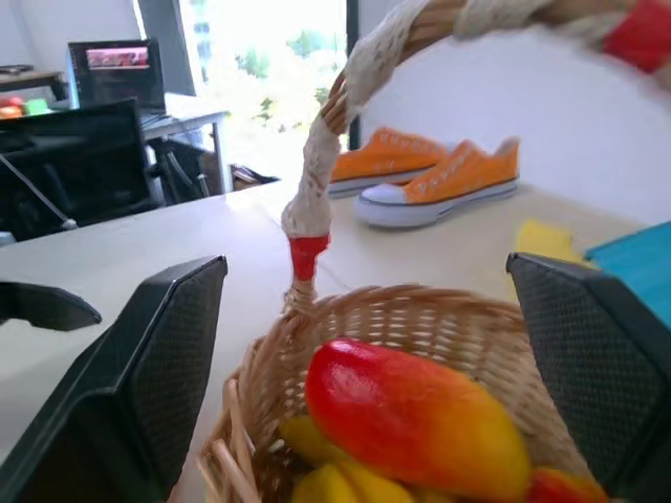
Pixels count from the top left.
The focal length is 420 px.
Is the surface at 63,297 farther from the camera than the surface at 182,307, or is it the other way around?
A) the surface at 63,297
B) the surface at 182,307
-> A
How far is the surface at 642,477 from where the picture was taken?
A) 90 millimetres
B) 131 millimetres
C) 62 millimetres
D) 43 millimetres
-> C
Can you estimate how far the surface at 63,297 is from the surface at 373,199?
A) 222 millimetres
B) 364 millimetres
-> B
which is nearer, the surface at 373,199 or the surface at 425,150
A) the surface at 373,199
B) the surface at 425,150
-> A
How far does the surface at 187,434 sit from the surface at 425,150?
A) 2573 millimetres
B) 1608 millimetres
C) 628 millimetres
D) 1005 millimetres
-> C
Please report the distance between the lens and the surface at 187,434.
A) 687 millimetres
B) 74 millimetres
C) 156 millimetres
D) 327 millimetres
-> B
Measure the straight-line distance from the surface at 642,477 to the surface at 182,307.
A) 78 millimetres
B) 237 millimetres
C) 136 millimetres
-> A
